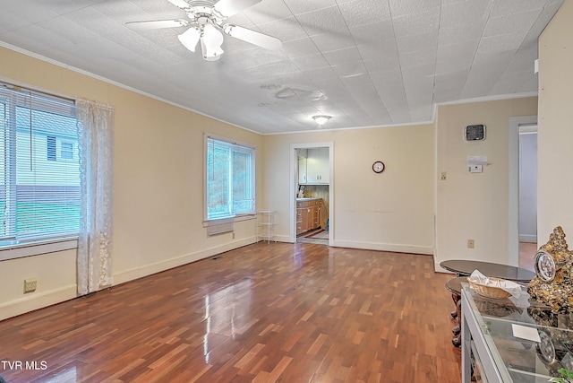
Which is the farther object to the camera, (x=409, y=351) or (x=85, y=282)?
(x=85, y=282)

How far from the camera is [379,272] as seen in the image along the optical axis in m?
4.20

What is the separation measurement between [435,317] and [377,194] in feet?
10.6

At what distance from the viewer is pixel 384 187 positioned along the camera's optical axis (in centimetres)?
565

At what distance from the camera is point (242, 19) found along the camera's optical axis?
2.09 m

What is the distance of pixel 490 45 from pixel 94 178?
4.03m

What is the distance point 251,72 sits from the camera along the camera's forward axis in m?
3.06

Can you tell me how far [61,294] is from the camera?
9.77 ft

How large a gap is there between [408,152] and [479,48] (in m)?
3.06

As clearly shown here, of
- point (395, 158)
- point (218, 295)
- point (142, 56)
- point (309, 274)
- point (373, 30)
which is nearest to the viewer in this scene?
point (373, 30)

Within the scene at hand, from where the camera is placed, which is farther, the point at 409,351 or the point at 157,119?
the point at 157,119

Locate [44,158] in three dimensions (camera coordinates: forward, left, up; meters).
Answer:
(2.84, 2.37, 0.32)

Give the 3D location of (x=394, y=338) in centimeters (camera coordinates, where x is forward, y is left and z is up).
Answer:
(231, -86, -117)

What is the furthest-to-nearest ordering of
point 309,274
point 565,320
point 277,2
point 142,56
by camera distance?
point 309,274, point 142,56, point 277,2, point 565,320

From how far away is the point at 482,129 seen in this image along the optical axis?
3912 mm

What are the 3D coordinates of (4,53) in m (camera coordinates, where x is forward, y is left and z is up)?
(2.55, 2.47, 1.21)

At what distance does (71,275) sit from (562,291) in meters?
3.97

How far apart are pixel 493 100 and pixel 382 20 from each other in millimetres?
2720

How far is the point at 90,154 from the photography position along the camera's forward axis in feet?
10.3

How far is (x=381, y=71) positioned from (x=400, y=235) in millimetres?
3469

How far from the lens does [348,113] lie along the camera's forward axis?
15.5 feet

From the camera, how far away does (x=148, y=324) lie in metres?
2.51
